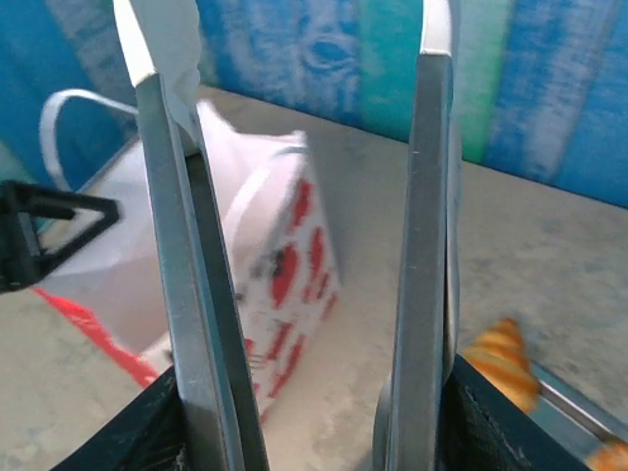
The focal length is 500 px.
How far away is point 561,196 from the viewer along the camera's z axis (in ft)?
2.061

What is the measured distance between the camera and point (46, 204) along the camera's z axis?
0.318 meters

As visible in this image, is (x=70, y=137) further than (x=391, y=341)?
Yes

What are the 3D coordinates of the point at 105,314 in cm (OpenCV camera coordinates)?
(-14.3, 5.4, 34.1)

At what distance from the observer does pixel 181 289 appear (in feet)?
0.279

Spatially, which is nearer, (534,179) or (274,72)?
(534,179)

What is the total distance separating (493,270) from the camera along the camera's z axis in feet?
1.916

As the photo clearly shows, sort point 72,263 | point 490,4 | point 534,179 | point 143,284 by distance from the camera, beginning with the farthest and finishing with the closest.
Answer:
point 534,179, point 490,4, point 143,284, point 72,263

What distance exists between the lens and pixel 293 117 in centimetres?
78.6

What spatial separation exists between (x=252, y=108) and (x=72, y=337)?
0.437m

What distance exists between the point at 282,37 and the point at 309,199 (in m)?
0.395

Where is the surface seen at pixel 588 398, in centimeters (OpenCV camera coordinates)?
(26.8, 15.8, 49.0)

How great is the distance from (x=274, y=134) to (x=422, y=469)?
0.726 metres

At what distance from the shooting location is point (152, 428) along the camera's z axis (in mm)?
69

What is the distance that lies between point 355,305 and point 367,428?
0.136m

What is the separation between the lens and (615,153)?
22.71 inches

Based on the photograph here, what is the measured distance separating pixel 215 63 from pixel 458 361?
0.838 metres

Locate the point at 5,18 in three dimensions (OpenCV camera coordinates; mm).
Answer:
(-396, -279, 616)

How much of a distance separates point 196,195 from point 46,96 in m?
0.733

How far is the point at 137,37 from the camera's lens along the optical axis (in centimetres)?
11.0

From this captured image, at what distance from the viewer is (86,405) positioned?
1.829 feet

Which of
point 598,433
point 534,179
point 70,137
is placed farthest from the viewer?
point 70,137

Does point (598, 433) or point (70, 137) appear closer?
point (598, 433)
